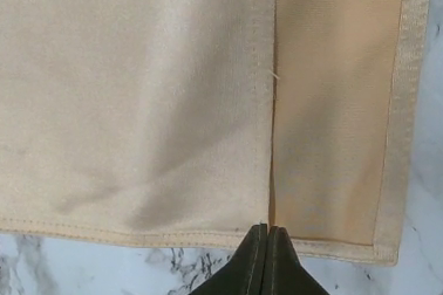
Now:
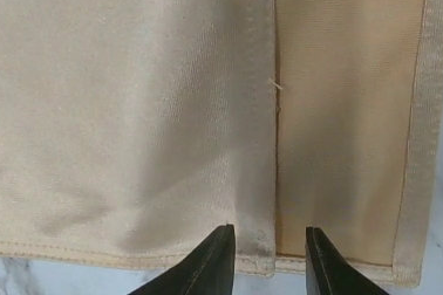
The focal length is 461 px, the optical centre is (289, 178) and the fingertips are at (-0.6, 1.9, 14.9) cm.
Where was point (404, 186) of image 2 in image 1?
[384, 171]
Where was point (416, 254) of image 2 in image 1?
[394, 234]
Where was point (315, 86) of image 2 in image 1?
[308, 78]
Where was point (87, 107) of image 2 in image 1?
[107, 93]
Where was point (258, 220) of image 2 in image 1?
[254, 201]
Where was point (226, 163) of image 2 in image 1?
[228, 145]
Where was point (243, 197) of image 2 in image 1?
[241, 178]
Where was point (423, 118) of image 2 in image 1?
[400, 109]
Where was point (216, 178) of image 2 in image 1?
[218, 160]
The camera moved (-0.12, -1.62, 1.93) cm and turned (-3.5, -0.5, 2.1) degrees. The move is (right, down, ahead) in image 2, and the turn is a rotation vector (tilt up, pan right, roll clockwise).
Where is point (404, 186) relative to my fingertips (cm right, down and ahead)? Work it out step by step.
Match in image 1: (384, 171)
Lens distortion: small
With the camera's turn undone = (384, 171) rotated by (3.5, 0.5, -2.1) degrees = (388, 139)
Parallax in y = 139 − 186 = -47 px
Pixels from centre = 139 − 178 = -39 px
Depth = (focal length × move down − pixels from centre × move ahead) ÷ parallax = (461 × (-1.62) − (-39) × 1.93) ÷ (-47) = (-746.82 − (-75.27)) ÷ (-47) = -671.55 ÷ (-47) = 14.3 cm
Right of the camera = (x − centre x) × depth ÷ focal length = (404 − 289) × 14.3 ÷ 461 = 3.6 cm
Down from the camera = (y − centre y) × depth ÷ focal length = (186 − 178) × 14.3 ÷ 461 = 0.2 cm
From the fingertips = (right, down, depth) − fingertips = (3.6, 0.2, 14.3) − (-0.6, 1.9, 14.9) = (4.2, -1.7, -0.6) cm
Between the fingers? maybe
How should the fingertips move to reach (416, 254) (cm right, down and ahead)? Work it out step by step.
Match in image 1: (394, 234)
Lens distortion: small
With the camera's turn undone = (394, 234) rotated by (3.5, 0.5, -2.1) degrees = (399, 202)
Parallax in y = 202 − 254 = -52 px
Pixels from centre = 202 − 178 = 24 px
Depth = (focal length × move down − pixels from centre × move ahead) ÷ parallax = (461 × (-1.62) − 24 × 1.93) ÷ (-52) = (-746.82 − 46.32) ÷ (-52) = -793.14 ÷ (-52) = 15.3 cm
Right of the camera = (x − centre x) × depth ÷ focal length = (416 − 289) × 15.3 ÷ 461 = 4.2 cm
Down from the camera = (y − centre y) × depth ÷ focal length = (254 − 178) × 15.3 ÷ 461 = 2.5 cm
From the fingertips = (right, down, depth) − fingertips = (4.2, 2.5, 15.3) − (-0.6, 1.9, 14.9) = (4.8, 0.6, 0.4) cm
Between the fingers? maybe
